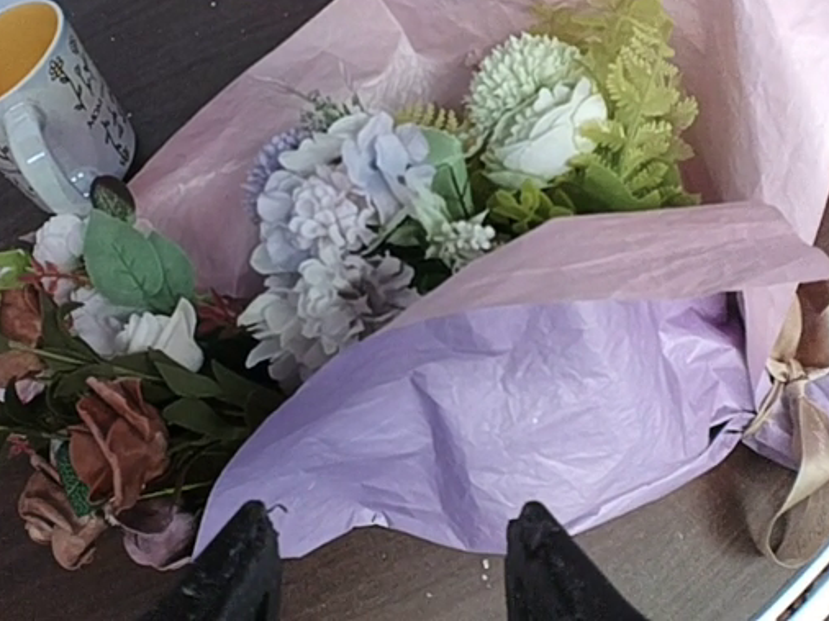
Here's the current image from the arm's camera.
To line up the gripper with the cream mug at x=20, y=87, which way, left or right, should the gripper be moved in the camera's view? left
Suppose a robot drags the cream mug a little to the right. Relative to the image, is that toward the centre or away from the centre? toward the centre
